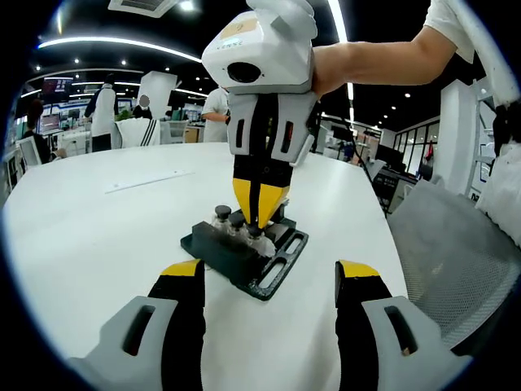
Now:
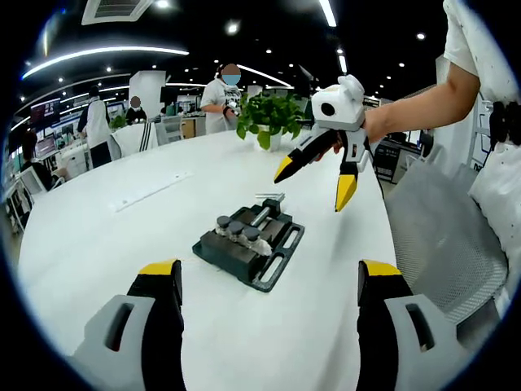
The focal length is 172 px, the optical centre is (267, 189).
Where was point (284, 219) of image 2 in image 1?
[288, 223]
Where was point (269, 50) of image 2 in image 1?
hidden
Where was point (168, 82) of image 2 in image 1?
[177, 88]
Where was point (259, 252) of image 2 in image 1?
[260, 251]
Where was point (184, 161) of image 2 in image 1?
[184, 160]
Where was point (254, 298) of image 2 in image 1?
[250, 305]
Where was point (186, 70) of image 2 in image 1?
[197, 78]
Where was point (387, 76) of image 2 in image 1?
[392, 107]
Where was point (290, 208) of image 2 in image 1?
[292, 216]
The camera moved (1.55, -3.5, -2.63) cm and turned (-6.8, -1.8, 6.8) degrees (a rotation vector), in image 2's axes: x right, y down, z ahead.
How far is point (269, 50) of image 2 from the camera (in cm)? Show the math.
Match in image 1: hidden, so can't triangulate
Estimated depth: about 382.5 cm
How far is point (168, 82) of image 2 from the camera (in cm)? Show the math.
Match in image 1: (177, 88)
Lens distortion: too large to triangulate
Estimated depth: about 459.4 cm
